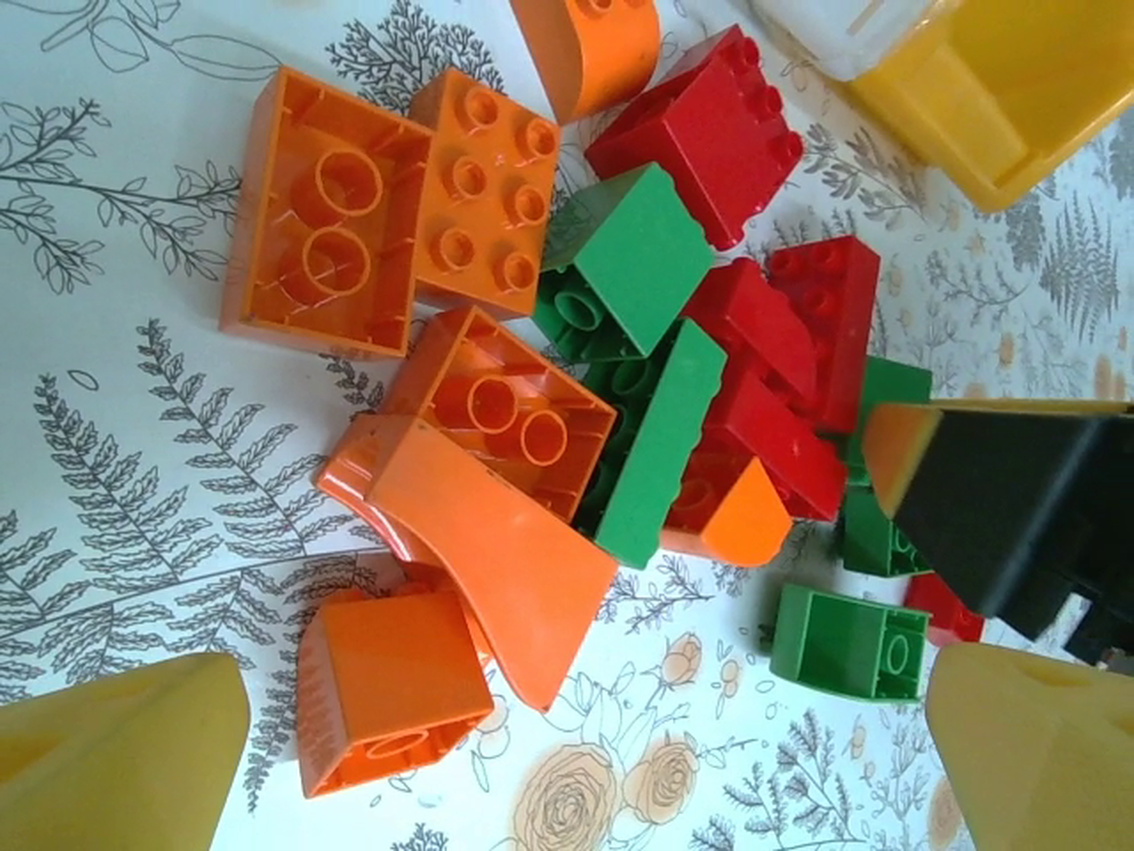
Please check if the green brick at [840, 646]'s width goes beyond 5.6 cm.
No
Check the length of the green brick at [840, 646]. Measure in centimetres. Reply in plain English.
Lengthwise, the green brick at [840, 646] comes in at around 5.4 cm.
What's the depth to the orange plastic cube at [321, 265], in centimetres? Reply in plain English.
From where the picture was taken, the orange plastic cube at [321, 265] is about 13.8 cm away.
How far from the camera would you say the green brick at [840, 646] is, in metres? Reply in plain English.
The z-distance from the camera to the green brick at [840, 646] is 0.229 m.
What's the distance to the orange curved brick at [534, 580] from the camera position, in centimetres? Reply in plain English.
In camera coordinates, the orange curved brick at [534, 580] has a depth of 15.0 cm.
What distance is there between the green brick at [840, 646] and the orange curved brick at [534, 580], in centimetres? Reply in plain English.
The vector from the green brick at [840, 646] to the orange curved brick at [534, 580] has a length of 13.2 cm.
